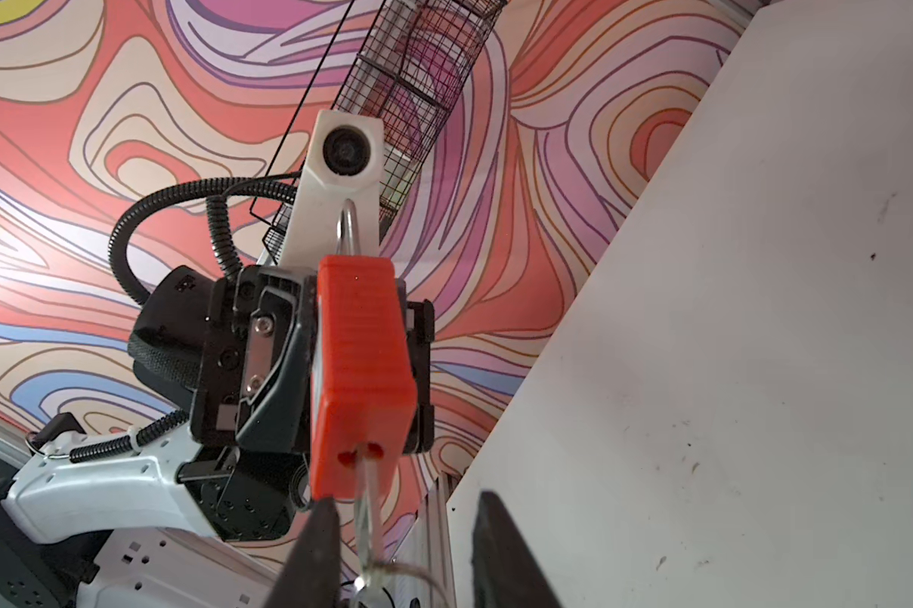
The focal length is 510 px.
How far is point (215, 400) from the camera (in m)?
0.21
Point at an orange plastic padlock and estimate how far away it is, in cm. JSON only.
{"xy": [363, 388], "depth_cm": 10.9}
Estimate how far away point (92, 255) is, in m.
0.73
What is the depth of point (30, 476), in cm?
38.2
